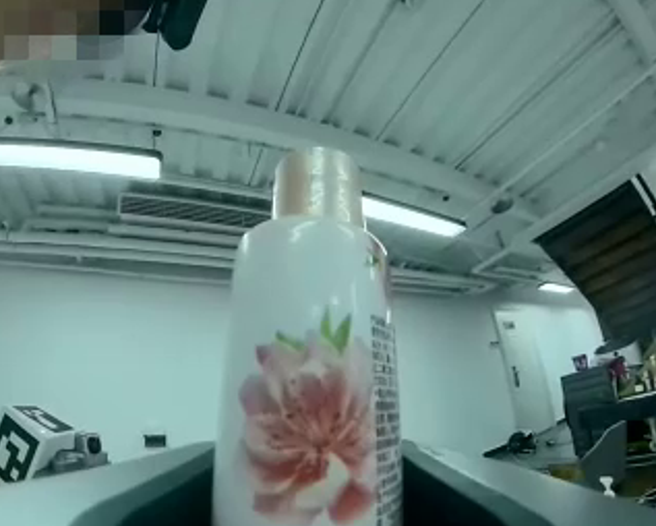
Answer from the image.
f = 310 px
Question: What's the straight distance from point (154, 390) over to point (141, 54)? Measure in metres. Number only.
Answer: 2.40

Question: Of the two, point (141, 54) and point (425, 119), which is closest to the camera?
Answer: point (141, 54)

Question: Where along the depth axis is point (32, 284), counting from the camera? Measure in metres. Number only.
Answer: 2.15

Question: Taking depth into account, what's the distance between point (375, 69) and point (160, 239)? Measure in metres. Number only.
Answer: 2.02

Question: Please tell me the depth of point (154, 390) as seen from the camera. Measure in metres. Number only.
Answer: 2.27

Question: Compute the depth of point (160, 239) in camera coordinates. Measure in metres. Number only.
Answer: 2.40

